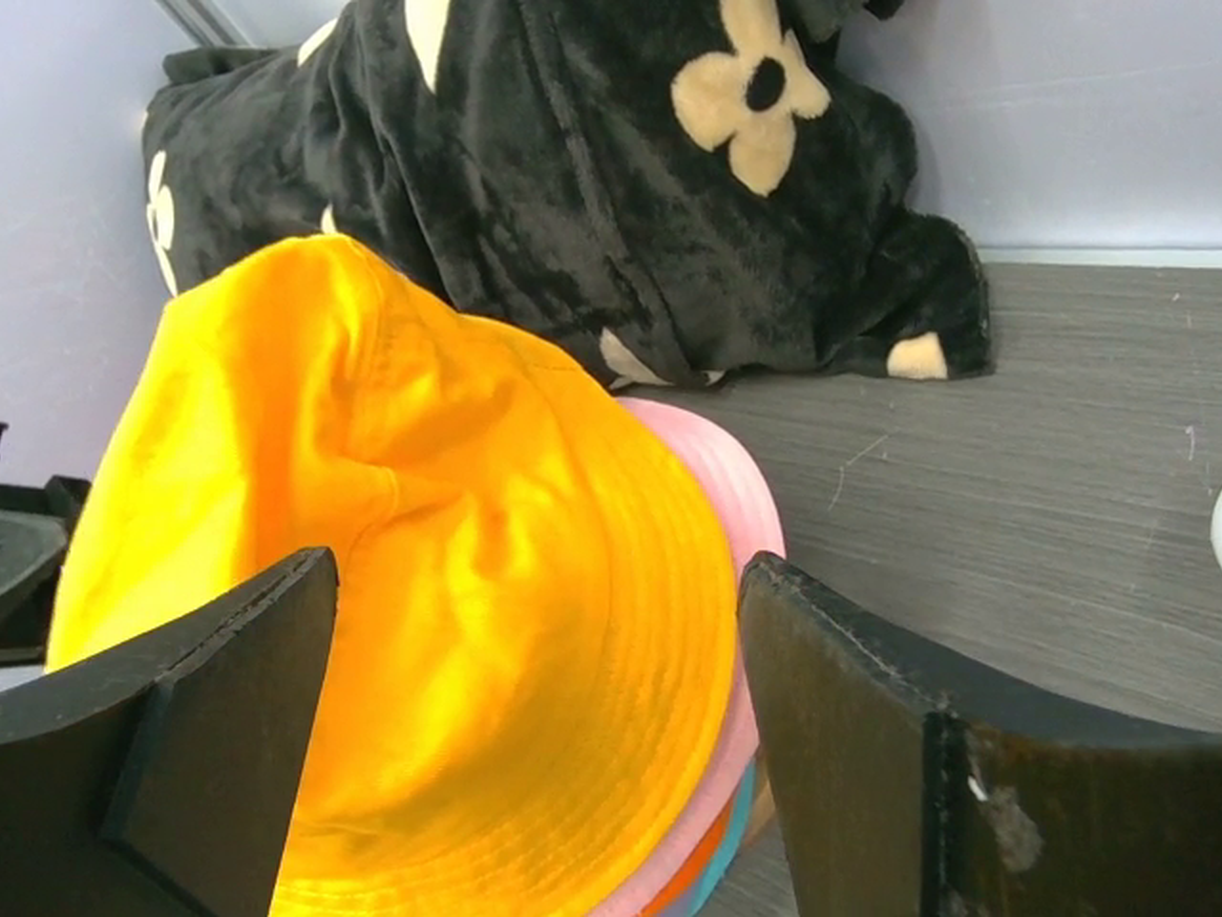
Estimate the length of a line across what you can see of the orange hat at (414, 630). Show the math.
Actual size ~ 19.3 cm
Edge pixels: (102, 468), (700, 779)
Apparent size = sqrt((700 - 102)**2 + (779 - 468)**2) = 674 px
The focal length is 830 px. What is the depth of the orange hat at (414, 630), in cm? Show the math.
Distance = focal length * actual size / apparent size = 830 * 19.3 / 674 = 23.8 cm
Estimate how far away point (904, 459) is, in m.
0.452
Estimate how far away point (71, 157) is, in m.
0.719
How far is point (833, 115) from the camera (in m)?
0.430
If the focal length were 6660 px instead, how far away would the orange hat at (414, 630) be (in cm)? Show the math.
Distance = focal length * actual size / apparent size = 6660 * 19.3 / 674 = 190.7 cm
